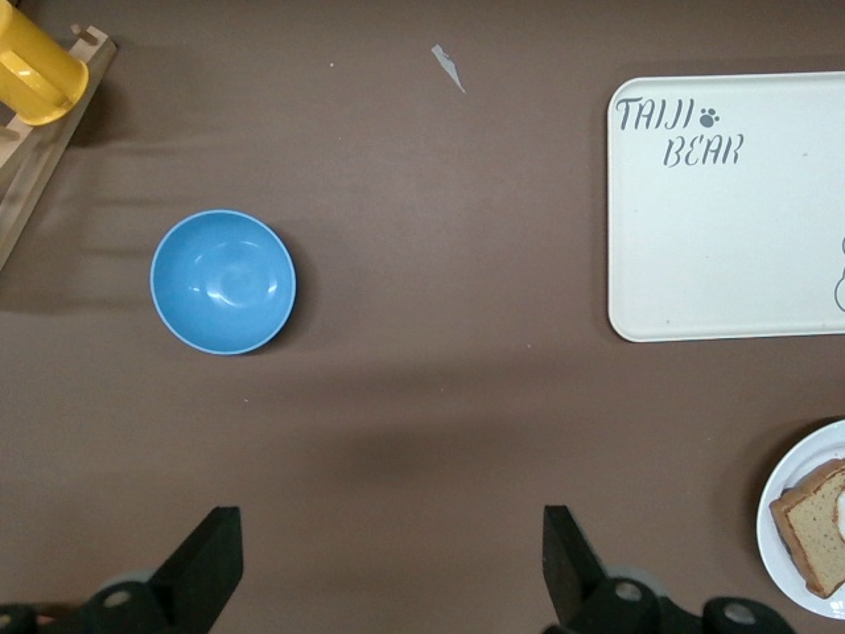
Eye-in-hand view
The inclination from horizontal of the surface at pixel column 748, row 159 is 1 deg.
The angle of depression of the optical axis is 85 deg.
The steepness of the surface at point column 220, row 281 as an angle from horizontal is 12 deg.
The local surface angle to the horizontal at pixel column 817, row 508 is 10 deg.
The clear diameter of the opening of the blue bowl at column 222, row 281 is 12.3 centimetres.
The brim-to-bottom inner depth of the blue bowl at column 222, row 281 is 3.8 centimetres.
